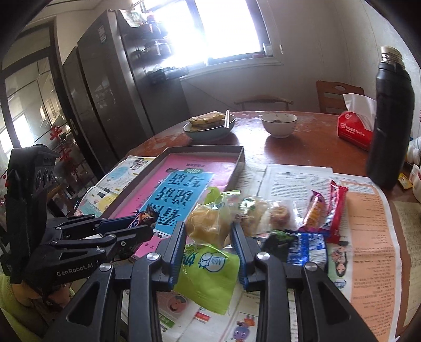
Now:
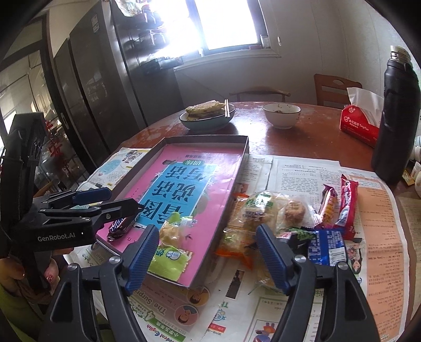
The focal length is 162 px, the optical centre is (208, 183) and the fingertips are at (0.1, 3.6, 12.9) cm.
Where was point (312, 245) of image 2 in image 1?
[293, 246]
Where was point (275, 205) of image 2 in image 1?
[257, 208]
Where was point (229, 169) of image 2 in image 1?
[224, 177]
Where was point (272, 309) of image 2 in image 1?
[253, 303]
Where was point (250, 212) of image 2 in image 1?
[234, 214]
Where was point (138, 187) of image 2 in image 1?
[142, 192]
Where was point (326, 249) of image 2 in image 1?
[306, 250]
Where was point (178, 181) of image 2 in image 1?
[178, 187]
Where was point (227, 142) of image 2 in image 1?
[224, 152]
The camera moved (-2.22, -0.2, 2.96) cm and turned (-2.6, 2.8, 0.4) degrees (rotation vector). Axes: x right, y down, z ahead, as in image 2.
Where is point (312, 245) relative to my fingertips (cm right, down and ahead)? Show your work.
Match in image 1: (293, 246)
Lens distortion: too large to triangulate
Estimated depth ~ 14.7 cm
Right of the camera ~ 11.8 cm
Down from the camera ~ 7.0 cm
From the fingertips = (right, down, depth) - fingertips = (11.8, 7.0, 14.7) - (0.1, 3.6, 12.9) = (11.7, 3.4, 1.8) cm
Between the fingers? no
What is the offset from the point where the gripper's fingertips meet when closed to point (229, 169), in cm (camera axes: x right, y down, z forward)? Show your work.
Match in image 1: (224, 177)
Lens distortion: small
Without the rotation = (224, 177) rotated by (2.6, -2.8, -0.4) degrees = (216, 170)
Disparity in x = 216 - 229 = -13 px
Pixels from centre = 216 - 208 = 8 px
Depth = (focal length * move right - pixels from centre * move ahead) / disparity = (162 * (-2.22) - 8 * 2.96) / (-13) = (-359.64 - 23.68) / (-13) = -383.32 / (-13) = 29.5 cm
Right of the camera ~ 3.8 cm
Down from the camera ~ -2.7 cm
From the fingertips = (right, down, depth) - fingertips = (3.8, -2.7, 29.5) - (0.1, 3.6, 12.9) = (3.7, -6.3, 16.6) cm
Between the fingers? no
